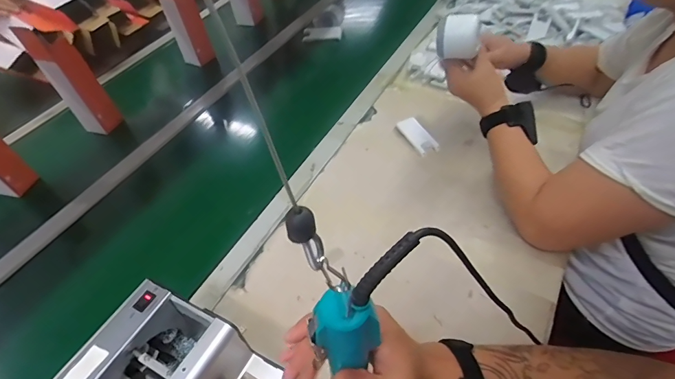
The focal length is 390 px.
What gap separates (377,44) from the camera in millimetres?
1079

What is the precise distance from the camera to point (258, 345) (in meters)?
0.508

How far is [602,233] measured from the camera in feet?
1.545

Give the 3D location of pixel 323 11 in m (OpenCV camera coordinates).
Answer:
(-0.037, -0.470, 1.038)

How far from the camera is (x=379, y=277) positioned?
23.9 centimetres

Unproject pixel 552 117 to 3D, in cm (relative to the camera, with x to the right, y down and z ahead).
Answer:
(39.8, -13.4, 72.9)

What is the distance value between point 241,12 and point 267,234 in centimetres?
79.8

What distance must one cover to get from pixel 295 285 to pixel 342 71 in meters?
0.768

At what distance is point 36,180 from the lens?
2.560ft

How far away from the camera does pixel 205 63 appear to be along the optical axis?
1015 millimetres

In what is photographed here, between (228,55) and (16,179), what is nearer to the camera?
(16,179)

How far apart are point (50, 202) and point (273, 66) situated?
2.353ft

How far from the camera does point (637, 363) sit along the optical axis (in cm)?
39.3

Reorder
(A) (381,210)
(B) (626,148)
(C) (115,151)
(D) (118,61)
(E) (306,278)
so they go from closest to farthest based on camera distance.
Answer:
(B) (626,148) < (E) (306,278) < (A) (381,210) < (C) (115,151) < (D) (118,61)

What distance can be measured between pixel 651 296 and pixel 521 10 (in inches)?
26.73

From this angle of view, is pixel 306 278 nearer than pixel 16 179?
Yes

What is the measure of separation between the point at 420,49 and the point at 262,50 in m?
0.446

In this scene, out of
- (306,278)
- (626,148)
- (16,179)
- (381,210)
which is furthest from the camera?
(16,179)

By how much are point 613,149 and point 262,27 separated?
1.191 meters

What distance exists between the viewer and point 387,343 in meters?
0.336

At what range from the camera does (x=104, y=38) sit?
1.005m

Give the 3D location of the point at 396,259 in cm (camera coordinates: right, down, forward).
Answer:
(3.6, 4.2, 23.6)
